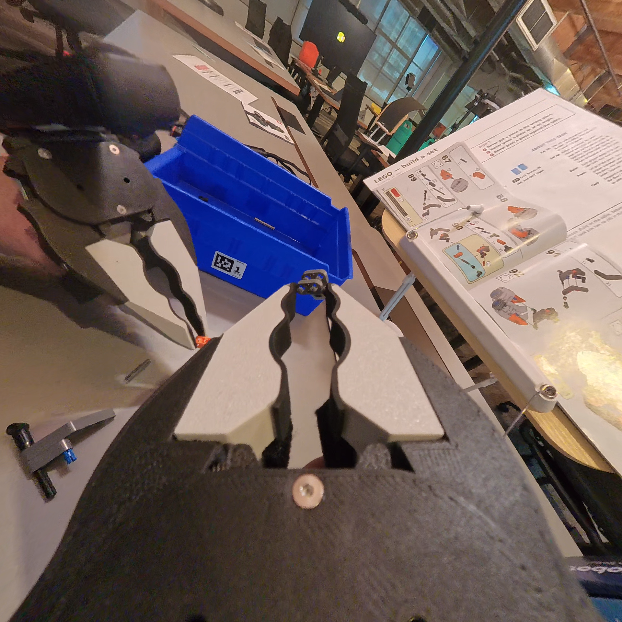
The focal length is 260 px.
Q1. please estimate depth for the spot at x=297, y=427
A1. 28.0 cm

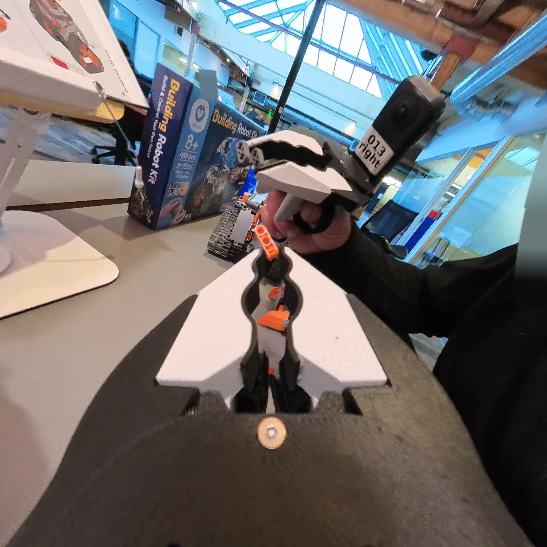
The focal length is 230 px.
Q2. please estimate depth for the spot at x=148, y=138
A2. 33.7 cm

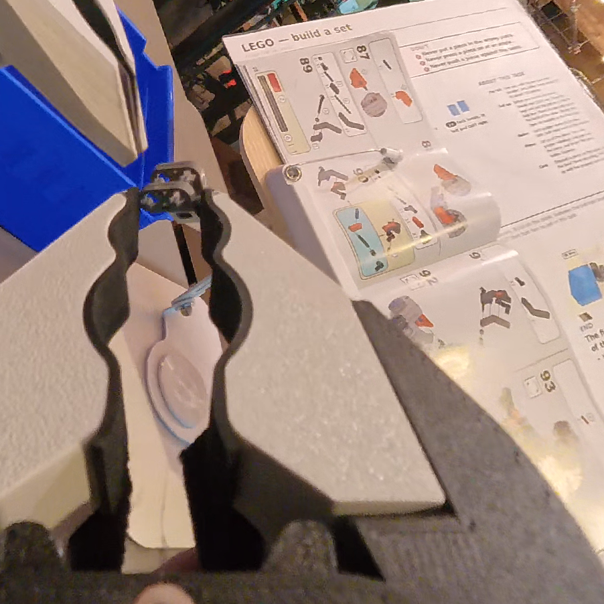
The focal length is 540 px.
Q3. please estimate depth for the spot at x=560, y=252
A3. 43.3 cm

